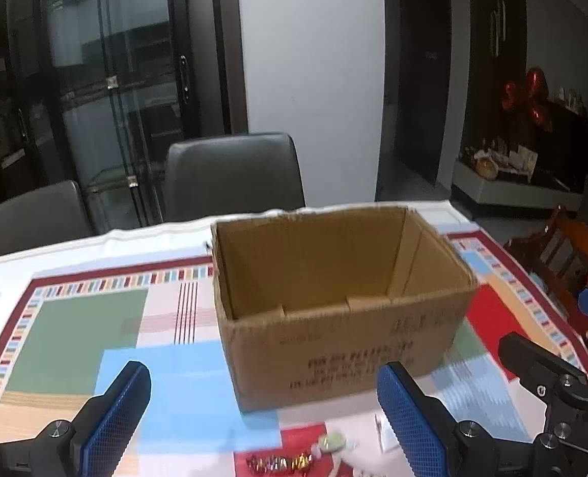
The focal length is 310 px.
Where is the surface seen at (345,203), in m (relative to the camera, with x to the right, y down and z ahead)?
(0.247, -0.172, 1.489)

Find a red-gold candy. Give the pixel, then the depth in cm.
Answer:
(280,464), 22.7 cm

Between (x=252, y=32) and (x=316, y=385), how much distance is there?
47.74 inches

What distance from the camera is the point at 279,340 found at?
22.1cm

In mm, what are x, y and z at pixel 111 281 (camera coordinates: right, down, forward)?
(-311, 67, 468)

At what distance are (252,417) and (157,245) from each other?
395 millimetres

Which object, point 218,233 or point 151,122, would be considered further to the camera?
point 151,122

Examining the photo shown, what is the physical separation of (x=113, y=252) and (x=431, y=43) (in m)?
3.018

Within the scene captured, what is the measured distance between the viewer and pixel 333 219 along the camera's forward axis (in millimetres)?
345

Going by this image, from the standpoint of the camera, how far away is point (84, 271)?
0.491 meters

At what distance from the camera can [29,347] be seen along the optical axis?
1.085 feet

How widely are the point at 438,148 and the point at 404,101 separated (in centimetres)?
81.4

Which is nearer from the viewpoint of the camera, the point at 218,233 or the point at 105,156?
the point at 218,233

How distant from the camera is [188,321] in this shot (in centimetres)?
39.9

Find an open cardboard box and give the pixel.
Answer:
(338, 305)

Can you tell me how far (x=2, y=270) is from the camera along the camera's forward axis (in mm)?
499

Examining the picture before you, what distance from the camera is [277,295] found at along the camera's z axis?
387 millimetres

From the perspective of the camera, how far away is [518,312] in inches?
16.12
